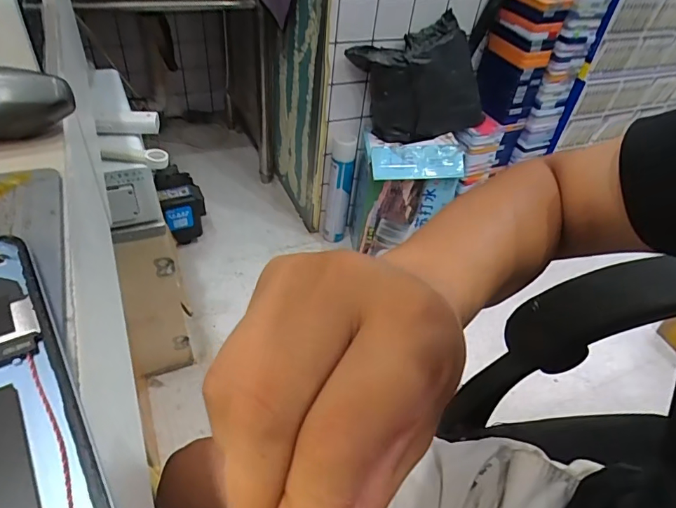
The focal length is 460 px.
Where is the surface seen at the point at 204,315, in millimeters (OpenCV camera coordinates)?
(-357, 164, 1228)

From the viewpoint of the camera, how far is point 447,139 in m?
1.237

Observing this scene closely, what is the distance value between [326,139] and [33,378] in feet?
4.040

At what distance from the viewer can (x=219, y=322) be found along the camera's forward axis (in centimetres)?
120.6

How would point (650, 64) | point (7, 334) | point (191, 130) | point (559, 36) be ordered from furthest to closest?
point (191, 130)
point (650, 64)
point (559, 36)
point (7, 334)

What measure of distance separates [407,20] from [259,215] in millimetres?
777

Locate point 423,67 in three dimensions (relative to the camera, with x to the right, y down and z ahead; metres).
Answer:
(0.204, -0.444, 1.092)

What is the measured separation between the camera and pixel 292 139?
1507 millimetres

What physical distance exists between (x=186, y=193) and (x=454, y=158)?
2.463ft

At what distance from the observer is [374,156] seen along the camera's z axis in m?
1.158

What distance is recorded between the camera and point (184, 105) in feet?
7.343

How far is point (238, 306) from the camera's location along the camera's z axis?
1.262 m

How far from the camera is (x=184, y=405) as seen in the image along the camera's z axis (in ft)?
3.336

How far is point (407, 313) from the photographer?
0.400 ft

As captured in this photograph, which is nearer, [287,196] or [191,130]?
[287,196]

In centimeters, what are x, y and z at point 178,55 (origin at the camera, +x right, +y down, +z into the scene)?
(-73.3, -91.4, 211.1)

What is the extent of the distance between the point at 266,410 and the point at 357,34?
43.09 inches

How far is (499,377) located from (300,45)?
3.931ft

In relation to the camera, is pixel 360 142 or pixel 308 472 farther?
pixel 360 142

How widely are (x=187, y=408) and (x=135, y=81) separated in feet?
5.426

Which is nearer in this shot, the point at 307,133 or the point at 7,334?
the point at 7,334

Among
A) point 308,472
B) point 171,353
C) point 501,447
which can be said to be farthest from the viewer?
point 171,353

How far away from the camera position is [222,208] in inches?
60.33
